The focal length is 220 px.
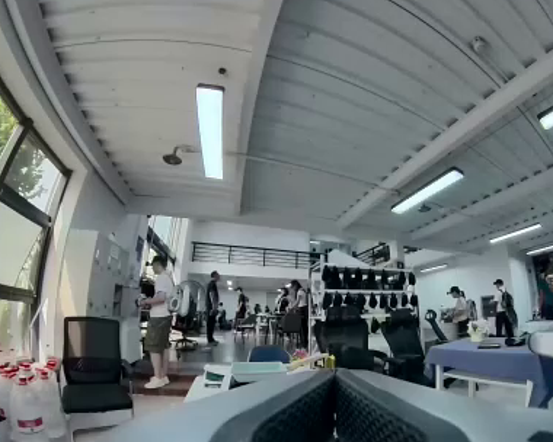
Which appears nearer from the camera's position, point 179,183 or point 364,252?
point 179,183

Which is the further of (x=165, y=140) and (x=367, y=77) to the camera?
(x=165, y=140)

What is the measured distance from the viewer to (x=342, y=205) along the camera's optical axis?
403.5 cm

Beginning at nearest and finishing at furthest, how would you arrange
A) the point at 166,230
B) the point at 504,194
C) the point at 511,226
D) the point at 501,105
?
the point at 501,105 < the point at 504,194 < the point at 511,226 < the point at 166,230

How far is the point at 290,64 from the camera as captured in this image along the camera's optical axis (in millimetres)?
1781

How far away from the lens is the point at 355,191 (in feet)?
11.515

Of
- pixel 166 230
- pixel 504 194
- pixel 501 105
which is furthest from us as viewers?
pixel 166 230

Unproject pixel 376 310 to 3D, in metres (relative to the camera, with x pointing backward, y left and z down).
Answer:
(-3.566, -1.822, 1.662)

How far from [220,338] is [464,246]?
23.226 feet

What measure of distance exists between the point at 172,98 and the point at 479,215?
223.36 inches

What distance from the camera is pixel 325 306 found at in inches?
132.68

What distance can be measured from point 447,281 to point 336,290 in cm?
373.6

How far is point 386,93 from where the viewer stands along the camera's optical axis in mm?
1848

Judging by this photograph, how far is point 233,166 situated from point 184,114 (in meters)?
1.009

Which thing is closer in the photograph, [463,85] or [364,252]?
[463,85]

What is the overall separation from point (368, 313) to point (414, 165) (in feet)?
8.842

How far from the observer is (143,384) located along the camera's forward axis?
2469 millimetres

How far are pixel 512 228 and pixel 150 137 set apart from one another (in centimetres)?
748.0

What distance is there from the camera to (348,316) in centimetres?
189.9

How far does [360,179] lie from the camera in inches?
125.65

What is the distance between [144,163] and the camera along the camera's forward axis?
3.229 metres

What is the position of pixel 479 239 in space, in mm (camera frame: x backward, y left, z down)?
(-4115, -5116, 276)

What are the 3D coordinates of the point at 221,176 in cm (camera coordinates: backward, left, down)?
(-276.5, 66.9, -54.3)
